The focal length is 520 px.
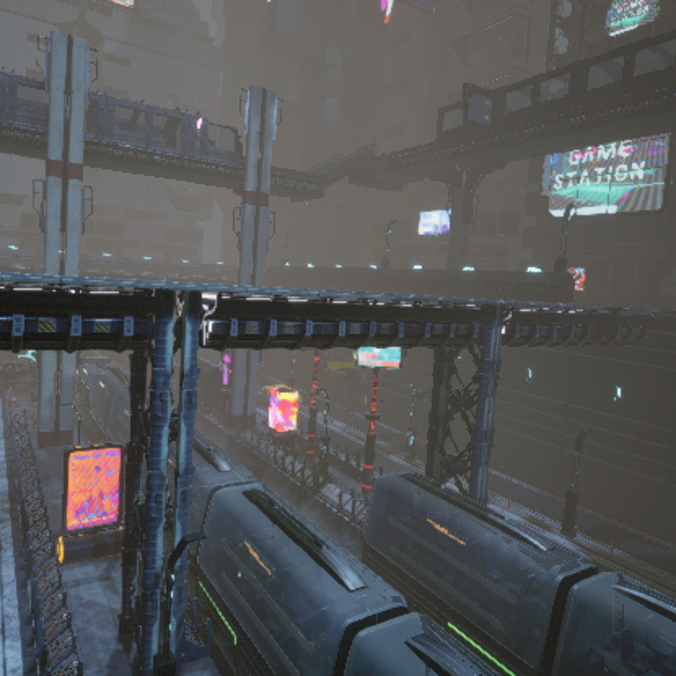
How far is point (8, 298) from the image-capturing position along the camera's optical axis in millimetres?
11913

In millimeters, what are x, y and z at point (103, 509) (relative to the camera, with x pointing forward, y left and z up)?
(26430, 12272, -8829)

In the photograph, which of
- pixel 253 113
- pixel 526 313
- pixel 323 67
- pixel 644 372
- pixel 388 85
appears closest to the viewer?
pixel 526 313

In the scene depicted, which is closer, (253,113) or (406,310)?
(406,310)

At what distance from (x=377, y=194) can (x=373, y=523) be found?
63701mm

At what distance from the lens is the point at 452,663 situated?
10.7 meters

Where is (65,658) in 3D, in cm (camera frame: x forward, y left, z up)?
(1550, 829, -968)

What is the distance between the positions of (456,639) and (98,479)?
21.7m

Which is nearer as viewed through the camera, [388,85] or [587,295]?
[587,295]

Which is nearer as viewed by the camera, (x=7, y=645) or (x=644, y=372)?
(x=7, y=645)

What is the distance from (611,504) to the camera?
32.1 metres

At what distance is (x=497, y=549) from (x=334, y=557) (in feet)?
24.9

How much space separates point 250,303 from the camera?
1564cm

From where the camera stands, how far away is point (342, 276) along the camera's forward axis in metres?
54.1

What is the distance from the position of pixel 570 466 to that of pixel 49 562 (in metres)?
29.3

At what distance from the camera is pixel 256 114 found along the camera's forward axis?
130 ft

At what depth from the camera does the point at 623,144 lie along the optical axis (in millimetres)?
41351

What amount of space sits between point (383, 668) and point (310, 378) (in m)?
46.6

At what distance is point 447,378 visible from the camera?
82.3 ft

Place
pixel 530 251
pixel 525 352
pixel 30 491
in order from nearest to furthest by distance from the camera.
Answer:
pixel 30 491 < pixel 525 352 < pixel 530 251

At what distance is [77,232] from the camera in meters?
33.3

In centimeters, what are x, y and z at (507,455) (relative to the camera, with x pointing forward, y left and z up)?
(3778, -1153, -804)

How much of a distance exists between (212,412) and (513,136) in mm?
33050
